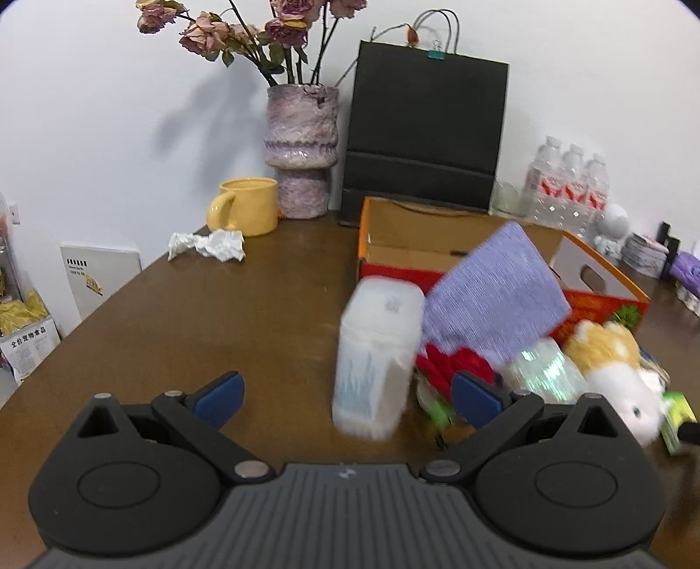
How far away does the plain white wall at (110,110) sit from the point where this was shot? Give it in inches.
23.5

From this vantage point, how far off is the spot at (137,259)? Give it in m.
0.798

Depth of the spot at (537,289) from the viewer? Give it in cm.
24.1

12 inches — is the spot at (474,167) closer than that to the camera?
No

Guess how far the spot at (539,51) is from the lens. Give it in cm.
44.8

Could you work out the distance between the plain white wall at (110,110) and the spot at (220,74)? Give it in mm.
360

